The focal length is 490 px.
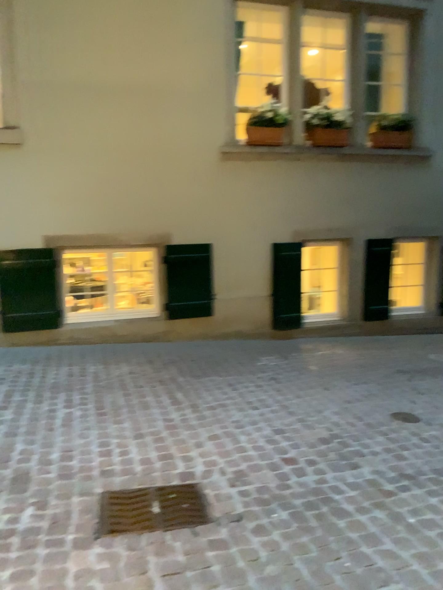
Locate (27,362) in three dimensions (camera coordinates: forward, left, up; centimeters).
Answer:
(438, 173, -66)

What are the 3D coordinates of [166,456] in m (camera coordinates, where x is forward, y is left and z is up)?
(2.77, 0.31, -0.95)

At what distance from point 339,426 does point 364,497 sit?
0.87 m

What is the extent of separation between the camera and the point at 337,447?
2.91 meters

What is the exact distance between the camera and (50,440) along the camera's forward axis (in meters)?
2.89

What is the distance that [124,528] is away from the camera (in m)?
2.10

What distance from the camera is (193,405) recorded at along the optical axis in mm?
3512

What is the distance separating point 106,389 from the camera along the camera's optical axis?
3762mm

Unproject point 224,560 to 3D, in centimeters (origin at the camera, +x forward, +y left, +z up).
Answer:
(189, -1, -105)

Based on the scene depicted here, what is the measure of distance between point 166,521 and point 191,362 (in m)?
2.44

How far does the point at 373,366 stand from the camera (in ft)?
15.0

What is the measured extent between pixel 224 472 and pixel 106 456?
67 centimetres

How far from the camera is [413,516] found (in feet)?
7.23

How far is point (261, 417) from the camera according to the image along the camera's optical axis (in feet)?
10.9

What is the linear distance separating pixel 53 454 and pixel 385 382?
2.72 meters

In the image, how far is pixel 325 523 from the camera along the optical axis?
2.14m
